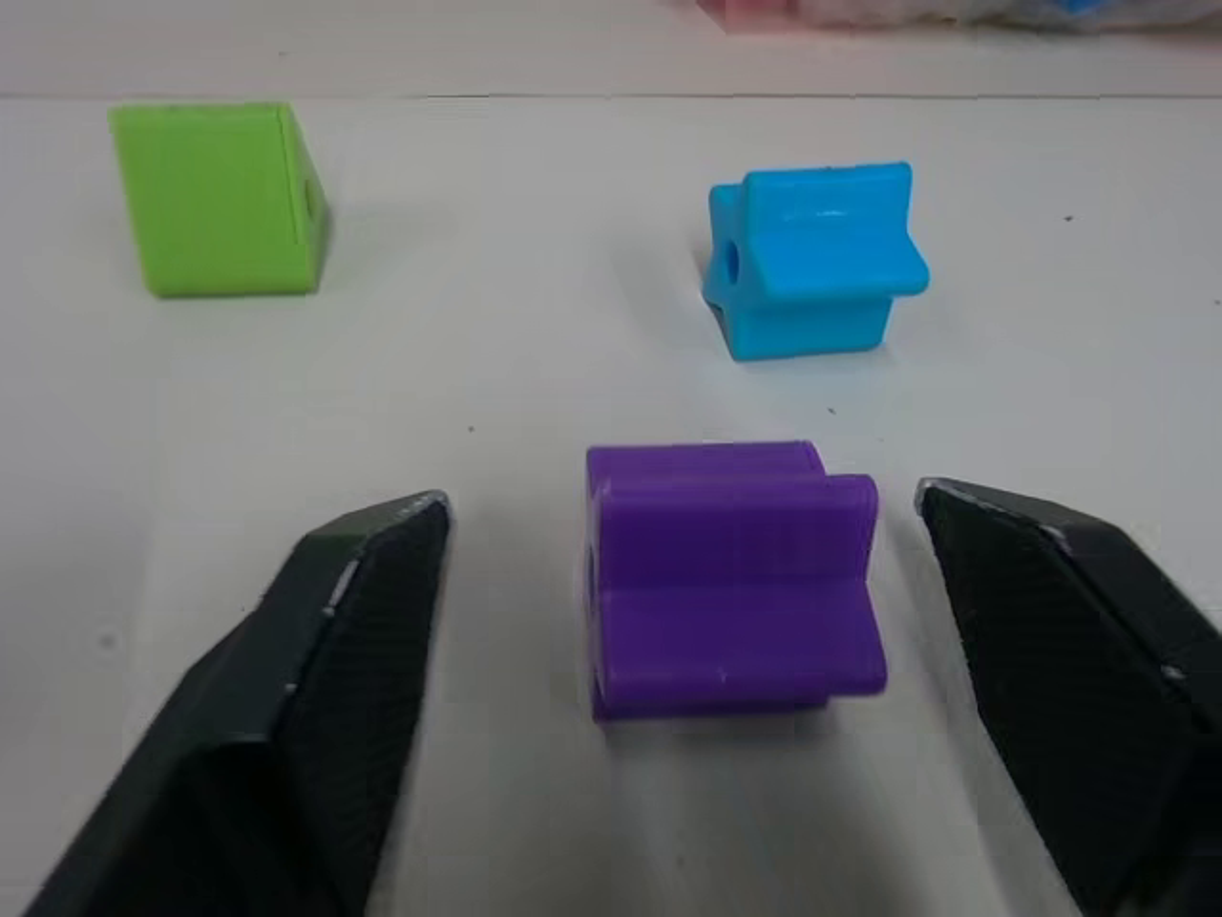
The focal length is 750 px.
Is the purple block at x=728, y=600 nearer the camera than the green block at x=226, y=205, or is it the reverse? Answer in a sentence.
=> Between the green block at x=226, y=205 and the purple block at x=728, y=600, the nearer to the camera turns out to be the purple block.
How wide does the hand have to open to take the blue block at x=812, y=262? Answer in a sentence.
=> The blue block at x=812, y=262 measures 38 mm across.
